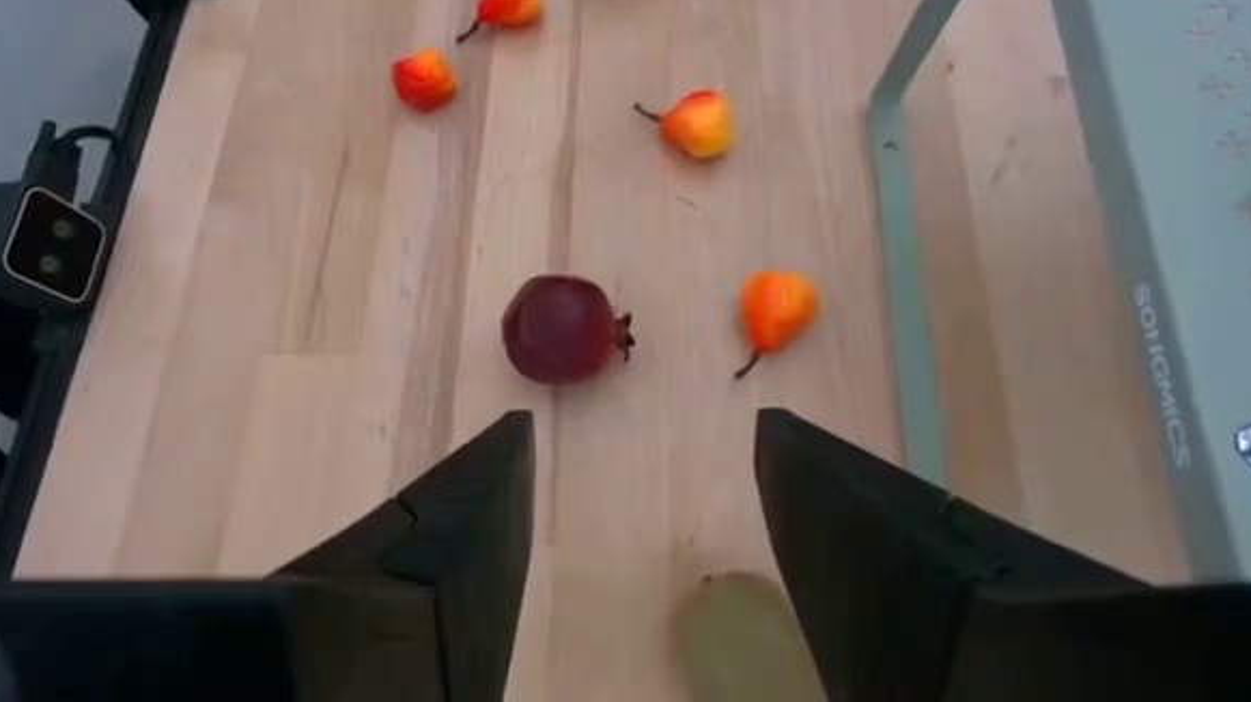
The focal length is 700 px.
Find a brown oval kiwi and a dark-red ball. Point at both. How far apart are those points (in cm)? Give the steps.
Brown oval kiwi: at (746, 634), depth ≈ 22.8 cm
Dark-red ball: at (567, 330), depth ≈ 27.3 cm
Difference in the image plane ≈ 11.5 cm
Depth difference = 27.3 - 22.8 = 4.5 cm
Total distance = sqrt(difference in the image plane^2 + depth difference^2) = sqrt(11.5^2 + 4.5^2) = 12.3 cm
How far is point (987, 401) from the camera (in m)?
0.290
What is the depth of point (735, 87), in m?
0.354
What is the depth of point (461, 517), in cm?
7.0
